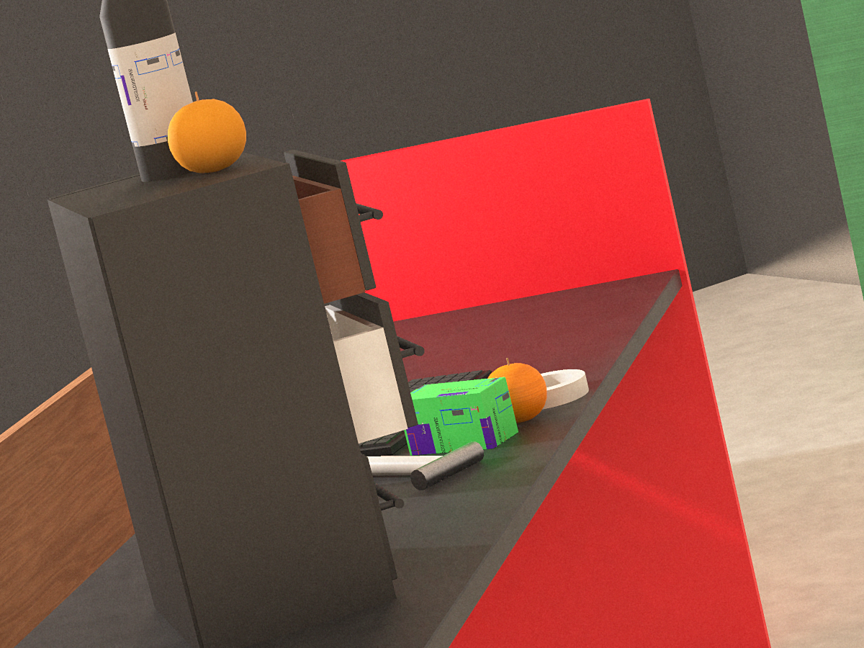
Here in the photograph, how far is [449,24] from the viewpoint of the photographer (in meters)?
7.30

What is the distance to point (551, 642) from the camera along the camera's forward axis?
4.76 m

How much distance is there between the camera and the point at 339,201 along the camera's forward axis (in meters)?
3.06

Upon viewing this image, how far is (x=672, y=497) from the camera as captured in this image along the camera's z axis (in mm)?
4652

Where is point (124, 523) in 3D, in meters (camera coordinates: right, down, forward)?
(-0.449, 0.292, 4.207)

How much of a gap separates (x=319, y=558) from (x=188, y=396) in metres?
0.23

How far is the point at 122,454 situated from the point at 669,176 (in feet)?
14.88

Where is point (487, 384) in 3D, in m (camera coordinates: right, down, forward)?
(0.072, 0.077, 3.697)

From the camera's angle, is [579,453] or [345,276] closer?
[345,276]

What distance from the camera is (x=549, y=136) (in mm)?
4555

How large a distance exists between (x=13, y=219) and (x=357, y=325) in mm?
3797

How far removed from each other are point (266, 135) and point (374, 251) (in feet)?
8.16

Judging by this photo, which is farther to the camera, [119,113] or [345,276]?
[119,113]

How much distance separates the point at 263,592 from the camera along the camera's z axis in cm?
306.7

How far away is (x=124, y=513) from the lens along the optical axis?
4.21 m

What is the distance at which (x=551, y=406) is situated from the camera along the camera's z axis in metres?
3.83

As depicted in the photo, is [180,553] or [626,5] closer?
[180,553]

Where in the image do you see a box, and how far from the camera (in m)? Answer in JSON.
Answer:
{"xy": [461, 416], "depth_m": 3.685}
